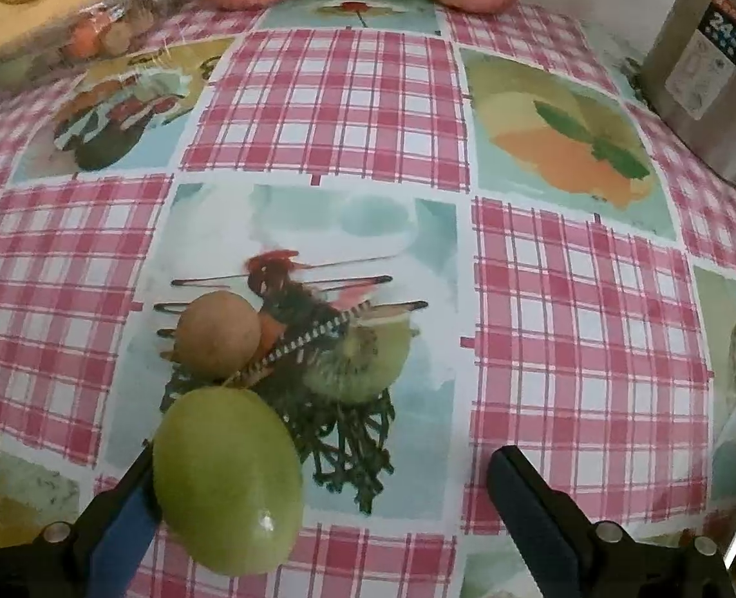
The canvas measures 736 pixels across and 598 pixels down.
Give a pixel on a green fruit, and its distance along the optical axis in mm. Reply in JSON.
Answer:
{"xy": [228, 483], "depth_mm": 76}

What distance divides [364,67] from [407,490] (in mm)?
192

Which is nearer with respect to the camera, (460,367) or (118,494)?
(118,494)

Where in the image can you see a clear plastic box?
(86, 42)

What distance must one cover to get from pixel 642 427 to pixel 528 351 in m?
0.059

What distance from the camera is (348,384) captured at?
0.121 m

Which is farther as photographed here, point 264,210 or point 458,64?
point 458,64

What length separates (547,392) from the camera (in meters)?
0.123

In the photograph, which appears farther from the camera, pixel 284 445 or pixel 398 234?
pixel 398 234

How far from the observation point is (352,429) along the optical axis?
0.379 ft

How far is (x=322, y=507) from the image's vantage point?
10.5 centimetres

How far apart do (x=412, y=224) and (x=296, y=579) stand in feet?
0.416

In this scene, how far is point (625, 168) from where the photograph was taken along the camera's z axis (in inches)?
6.65

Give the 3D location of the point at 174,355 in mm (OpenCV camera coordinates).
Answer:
(-65, 18, 121)

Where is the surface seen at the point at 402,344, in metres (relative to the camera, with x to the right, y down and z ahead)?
(0.011, 0.014, 0.127)

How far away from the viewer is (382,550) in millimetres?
101

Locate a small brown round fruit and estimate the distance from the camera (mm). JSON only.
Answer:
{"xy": [219, 335], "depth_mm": 104}

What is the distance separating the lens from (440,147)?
0.525ft

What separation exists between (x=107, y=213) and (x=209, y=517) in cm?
13.5

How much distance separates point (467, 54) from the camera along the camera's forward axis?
0.638 feet
